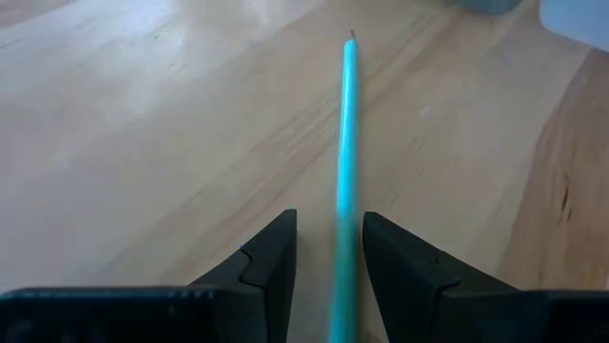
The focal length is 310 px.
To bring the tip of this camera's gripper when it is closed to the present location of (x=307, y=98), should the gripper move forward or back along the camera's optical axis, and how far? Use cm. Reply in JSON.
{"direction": "forward", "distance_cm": 2.9}

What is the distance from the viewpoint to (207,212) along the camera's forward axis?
0.110 m

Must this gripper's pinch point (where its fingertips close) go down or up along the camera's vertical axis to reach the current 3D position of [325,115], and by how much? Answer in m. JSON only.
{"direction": "up", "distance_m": 0.045}

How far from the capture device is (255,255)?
71mm

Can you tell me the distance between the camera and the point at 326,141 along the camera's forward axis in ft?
0.422

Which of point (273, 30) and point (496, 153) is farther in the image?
point (273, 30)

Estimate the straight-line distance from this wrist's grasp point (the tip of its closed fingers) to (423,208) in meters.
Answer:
0.036

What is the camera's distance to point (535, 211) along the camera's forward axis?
0.395ft

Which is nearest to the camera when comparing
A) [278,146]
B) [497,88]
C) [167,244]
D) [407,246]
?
[407,246]

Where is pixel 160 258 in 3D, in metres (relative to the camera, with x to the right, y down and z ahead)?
(-0.048, 0.028, 0.101)

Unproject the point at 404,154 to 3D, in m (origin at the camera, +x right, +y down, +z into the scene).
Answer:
(0.041, -0.008, 0.129)

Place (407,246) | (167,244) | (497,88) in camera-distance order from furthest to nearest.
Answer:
(497,88), (167,244), (407,246)

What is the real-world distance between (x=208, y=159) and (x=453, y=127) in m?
0.107

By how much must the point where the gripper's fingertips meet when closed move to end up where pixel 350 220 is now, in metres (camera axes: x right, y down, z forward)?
(0.006, -0.002, 0.003)

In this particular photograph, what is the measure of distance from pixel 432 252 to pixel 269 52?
0.120 metres

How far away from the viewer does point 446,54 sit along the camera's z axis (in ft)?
0.529

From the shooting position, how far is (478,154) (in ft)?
0.432

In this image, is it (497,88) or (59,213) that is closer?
(59,213)

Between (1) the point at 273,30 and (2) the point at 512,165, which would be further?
(1) the point at 273,30

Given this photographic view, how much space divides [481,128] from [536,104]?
37mm

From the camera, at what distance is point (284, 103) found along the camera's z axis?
0.137m

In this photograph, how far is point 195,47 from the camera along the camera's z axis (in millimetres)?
149

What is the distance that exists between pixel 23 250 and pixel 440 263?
0.125 m

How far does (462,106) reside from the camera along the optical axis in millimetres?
145

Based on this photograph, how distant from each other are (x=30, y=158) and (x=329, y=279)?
0.389ft

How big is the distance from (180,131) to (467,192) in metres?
0.118

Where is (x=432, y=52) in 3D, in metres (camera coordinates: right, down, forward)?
(0.066, -0.064, 0.161)
